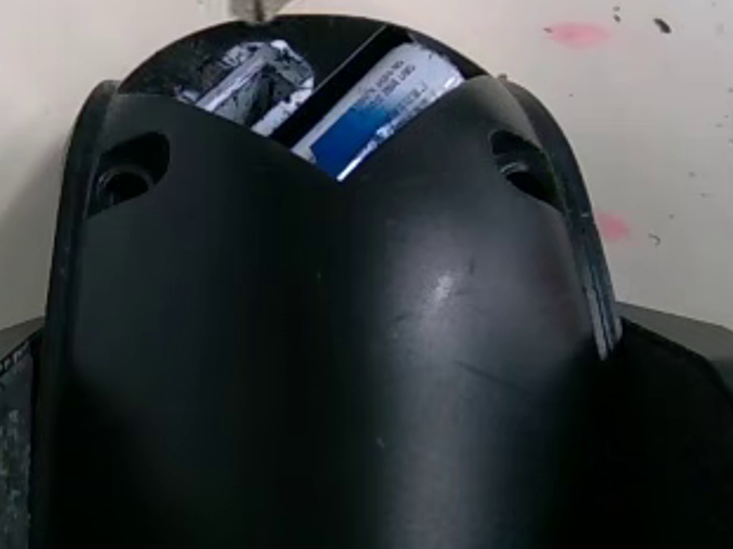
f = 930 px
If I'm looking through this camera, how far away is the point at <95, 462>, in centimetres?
7.8cm
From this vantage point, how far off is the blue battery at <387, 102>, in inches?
4.1in
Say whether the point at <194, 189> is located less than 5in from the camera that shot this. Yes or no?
Yes
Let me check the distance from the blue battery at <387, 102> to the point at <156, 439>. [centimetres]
4.7cm
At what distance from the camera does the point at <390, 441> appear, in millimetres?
81mm
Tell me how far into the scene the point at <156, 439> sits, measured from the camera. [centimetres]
7.9cm
